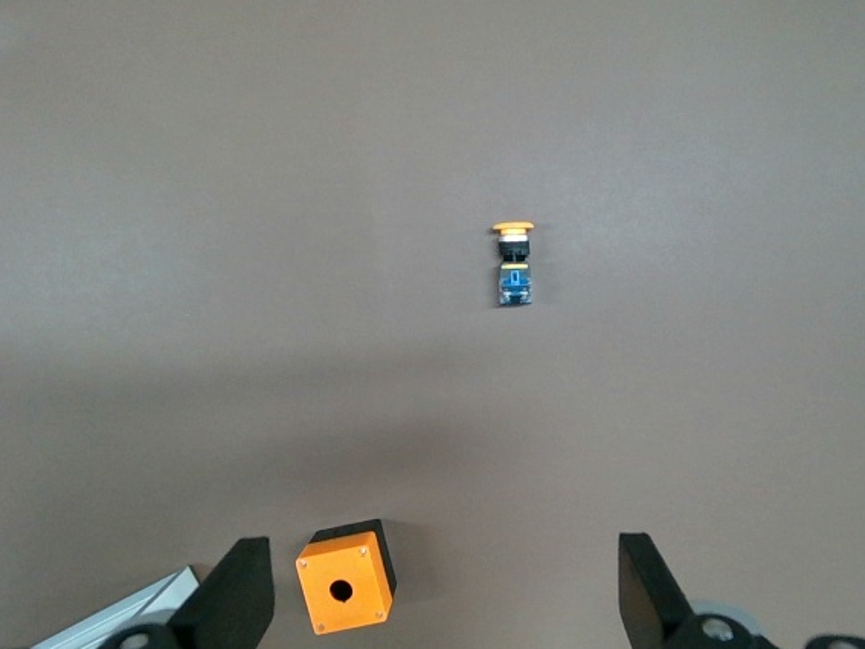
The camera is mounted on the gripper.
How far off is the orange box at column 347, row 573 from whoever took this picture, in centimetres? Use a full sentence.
In camera coordinates, the orange box at column 347, row 573 has a depth of 55.6 centimetres.
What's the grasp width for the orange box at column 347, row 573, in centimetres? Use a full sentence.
The physical width of the orange box at column 347, row 573 comes out to 8.4 centimetres.
